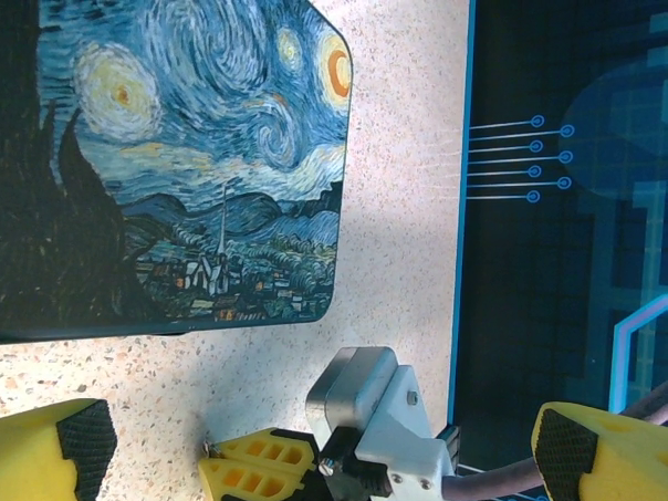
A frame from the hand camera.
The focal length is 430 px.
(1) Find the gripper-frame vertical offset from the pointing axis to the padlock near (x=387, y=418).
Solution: You'd move 4.5 centimetres down.
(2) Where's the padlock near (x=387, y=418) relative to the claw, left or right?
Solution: Should be right.
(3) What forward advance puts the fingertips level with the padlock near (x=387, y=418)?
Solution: 4.4 centimetres or so.
